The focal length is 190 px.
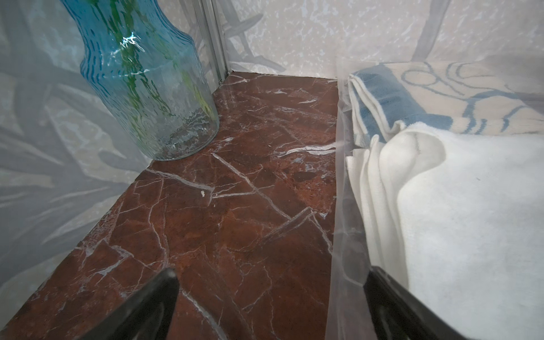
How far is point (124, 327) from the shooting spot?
63 millimetres

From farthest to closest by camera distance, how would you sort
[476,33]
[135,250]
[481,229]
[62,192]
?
1. [476,33]
2. [62,192]
3. [135,250]
4. [481,229]

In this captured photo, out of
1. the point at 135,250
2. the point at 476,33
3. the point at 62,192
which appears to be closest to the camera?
the point at 135,250

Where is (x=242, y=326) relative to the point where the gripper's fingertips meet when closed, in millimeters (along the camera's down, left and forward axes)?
(62, 21, 49)

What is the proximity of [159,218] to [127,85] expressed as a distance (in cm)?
13.8

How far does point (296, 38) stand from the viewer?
37.3 cm

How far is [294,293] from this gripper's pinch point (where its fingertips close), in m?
0.08

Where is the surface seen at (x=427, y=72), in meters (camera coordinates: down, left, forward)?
(-0.133, -0.232, 0.280)

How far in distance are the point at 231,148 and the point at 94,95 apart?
17.3 cm

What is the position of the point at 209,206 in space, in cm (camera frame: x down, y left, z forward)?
(3.9, 6.8, 21.1)

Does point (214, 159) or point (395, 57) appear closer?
point (214, 159)

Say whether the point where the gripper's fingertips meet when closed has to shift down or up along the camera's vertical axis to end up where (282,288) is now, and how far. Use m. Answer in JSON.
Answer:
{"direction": "down", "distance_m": 0.042}

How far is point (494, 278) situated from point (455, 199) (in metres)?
0.05

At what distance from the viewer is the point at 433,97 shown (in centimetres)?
23.9

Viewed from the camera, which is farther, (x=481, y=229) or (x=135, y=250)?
(x=135, y=250)

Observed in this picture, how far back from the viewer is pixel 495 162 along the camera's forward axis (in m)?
0.16

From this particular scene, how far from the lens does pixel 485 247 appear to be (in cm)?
12.6

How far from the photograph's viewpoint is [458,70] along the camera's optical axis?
0.916 ft

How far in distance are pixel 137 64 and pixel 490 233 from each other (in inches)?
13.06

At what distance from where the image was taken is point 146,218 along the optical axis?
8.18 inches

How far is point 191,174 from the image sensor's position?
0.795ft

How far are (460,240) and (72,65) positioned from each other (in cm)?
38.7

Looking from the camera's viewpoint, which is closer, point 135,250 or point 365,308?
point 365,308

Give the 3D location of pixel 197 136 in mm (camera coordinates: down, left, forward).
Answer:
(-43, 104, 270)

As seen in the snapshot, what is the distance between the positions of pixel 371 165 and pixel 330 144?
0.09 metres

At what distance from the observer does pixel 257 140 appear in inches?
10.72

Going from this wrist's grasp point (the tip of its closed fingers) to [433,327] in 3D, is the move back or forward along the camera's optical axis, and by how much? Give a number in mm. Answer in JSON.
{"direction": "back", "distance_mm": 36}
